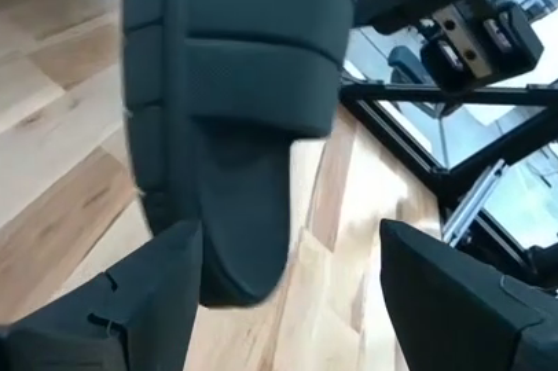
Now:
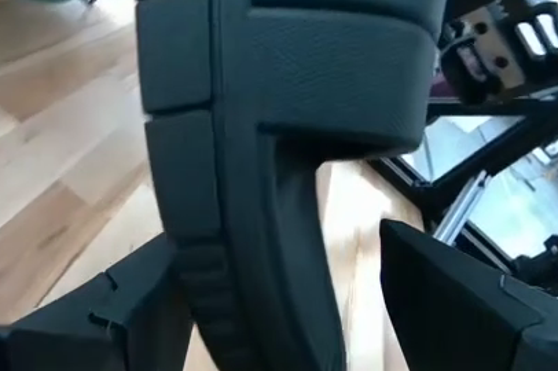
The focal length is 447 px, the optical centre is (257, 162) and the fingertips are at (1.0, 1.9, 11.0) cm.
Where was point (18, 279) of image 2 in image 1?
[67, 233]
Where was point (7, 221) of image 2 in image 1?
[57, 180]
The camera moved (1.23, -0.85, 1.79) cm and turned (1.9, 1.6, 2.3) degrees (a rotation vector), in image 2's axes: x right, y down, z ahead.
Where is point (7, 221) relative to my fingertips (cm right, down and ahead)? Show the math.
Same point in image 1: (57, 180)
Lens distortion: small
With the camera's turn undone = (57, 180) rotated by (-1.9, -1.6, -2.3) degrees = (43, 204)
Parallax in x = 43 - 7 = 36 px
Pixels from centre = 43 - 257 = -214 px
Depth = (focal length · move right - pixels from centre · move ahead) / parallax = (447 · 1.23 - (-214) · 1.79) / 36 = (549.81 - (-383.06)) / 36 = 932.87 / 36 = 25.9 cm
Right of the camera = (x - centre x) · depth / focal length = (7 - 257) · 25.9 / 447 = -14.5 cm
Down from the camera = (y - centre y) · depth / focal length = (221 - 162) · 25.9 / 447 = 3.4 cm
Offset = (right, down, depth) - fingertips = (-14.5, 3.4, 25.9) - (1.0, 1.9, 11.0) = (-15.5, 1.5, 14.9) cm
Between the fingers? no
